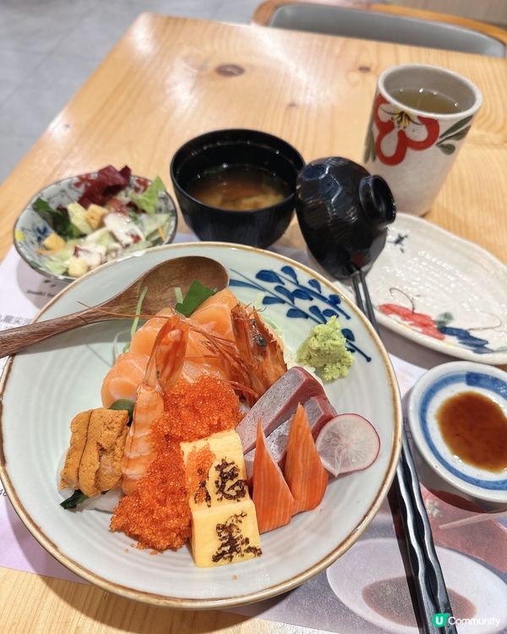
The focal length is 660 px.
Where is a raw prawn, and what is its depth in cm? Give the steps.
Pixel: (152, 398)
Endpoints: (125, 493), (177, 317)
Apparent size = √((177 - 125)² + (493 - 317)²) = 184 px
Real size ≈ 9.8 cm
Depth = focal length · real size / apparent size = 660 · 9.8 / 184 = 35.2 cm
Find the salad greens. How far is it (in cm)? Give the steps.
Pixel: (102, 221)
Endpoints: (40, 252), (163, 191)
Apparent size = √((163 - 40)² + (252 - 191)²) = 137 px
Real size ≈ 9.8 cm
Depth = focal length · real size / apparent size = 660 · 9.8 / 137 = 47.2 cm
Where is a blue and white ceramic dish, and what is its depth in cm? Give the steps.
Pixel: (62, 197)
Endpoints: (15, 232), (169, 195)
Apparent size = √((169 - 15)² + (232 - 195)²) = 158 px
Real size ≈ 11.0 cm
Depth = focal length · real size / apparent size = 660 · 11.0 / 158 = 45.9 cm
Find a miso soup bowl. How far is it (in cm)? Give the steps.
Pixel: (231, 156)
Endpoints: (177, 151), (291, 215)
Apparent size = √((291 - 177)² + (215 - 151)²) = 131 px
Real size ≈ 9.2 cm
Depth = focal length · real size / apparent size = 660 · 9.2 / 131 = 46.4 cm
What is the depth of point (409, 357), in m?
0.429
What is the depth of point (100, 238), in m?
0.464
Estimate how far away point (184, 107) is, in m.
0.606
